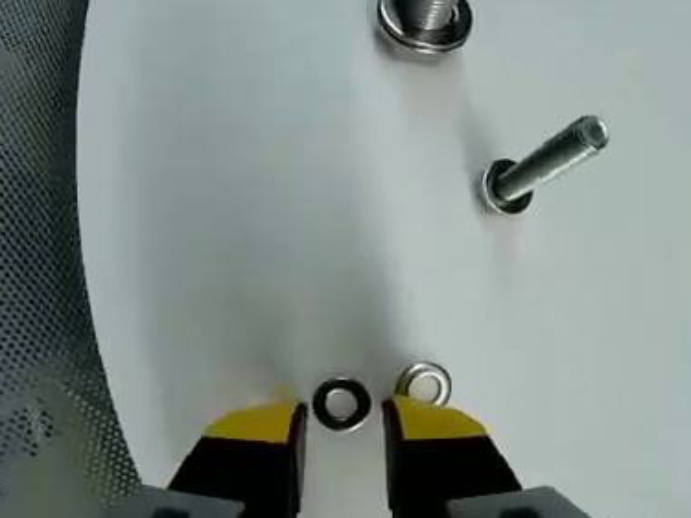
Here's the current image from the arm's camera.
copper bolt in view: no
range the spot at <93, 445> to the white table at <249, 159>: 145 mm
the brighter washer z-depth: 129 mm
distance from the spot at <139, 467> to the dark washer at <341, 402>: 88 mm
viewer distance to the thinner bolt: 93 mm
